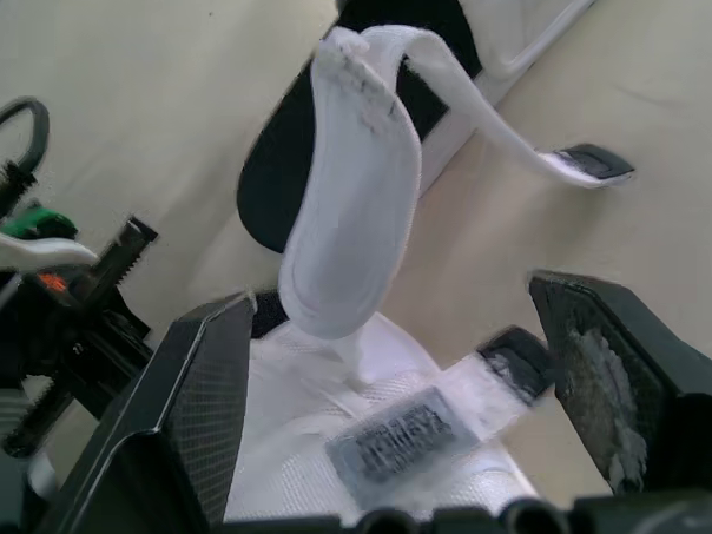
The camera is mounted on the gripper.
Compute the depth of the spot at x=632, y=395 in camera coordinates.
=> approx. 66 mm
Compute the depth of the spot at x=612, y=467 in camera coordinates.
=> approx. 71 mm
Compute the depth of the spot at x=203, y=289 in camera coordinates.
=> approx. 230 mm
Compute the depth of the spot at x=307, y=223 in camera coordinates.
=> approx. 120 mm
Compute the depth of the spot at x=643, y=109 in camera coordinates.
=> approx. 153 mm
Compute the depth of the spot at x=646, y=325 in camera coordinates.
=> approx. 68 mm
